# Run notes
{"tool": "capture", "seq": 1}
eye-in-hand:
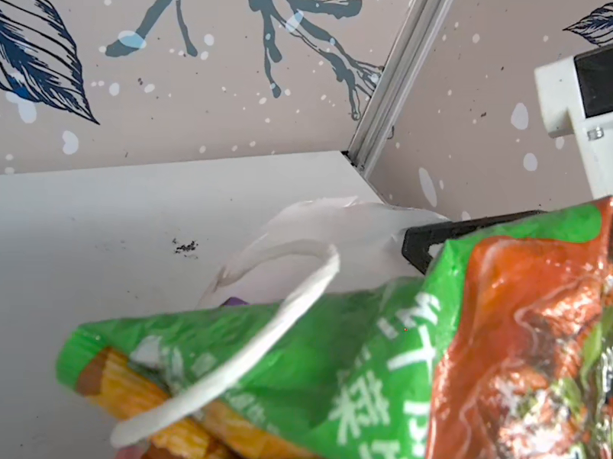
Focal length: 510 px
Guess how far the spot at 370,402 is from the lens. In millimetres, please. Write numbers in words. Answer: eighty-six millimetres
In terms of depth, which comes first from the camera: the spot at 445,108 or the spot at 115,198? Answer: the spot at 115,198
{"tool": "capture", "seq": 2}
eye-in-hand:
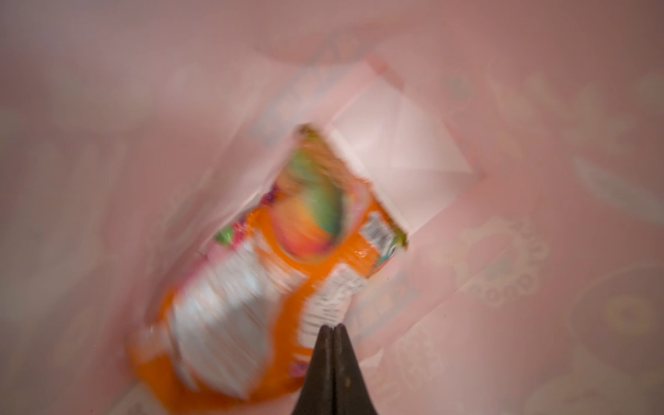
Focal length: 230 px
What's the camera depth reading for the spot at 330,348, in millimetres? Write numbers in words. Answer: seventy-eight millimetres
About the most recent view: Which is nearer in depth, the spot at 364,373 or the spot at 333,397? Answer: the spot at 333,397
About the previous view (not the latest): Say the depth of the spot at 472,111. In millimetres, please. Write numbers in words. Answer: seven hundred thirty-four millimetres
